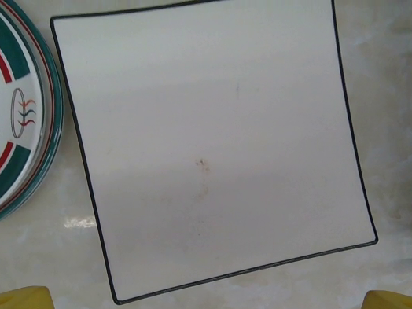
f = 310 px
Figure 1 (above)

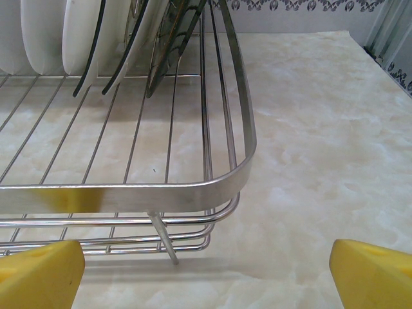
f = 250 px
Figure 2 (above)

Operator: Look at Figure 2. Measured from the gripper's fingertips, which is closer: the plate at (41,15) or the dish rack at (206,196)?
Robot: The dish rack.
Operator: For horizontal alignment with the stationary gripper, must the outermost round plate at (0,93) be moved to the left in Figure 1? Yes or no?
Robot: No.
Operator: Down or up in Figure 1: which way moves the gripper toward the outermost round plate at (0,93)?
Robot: Up.
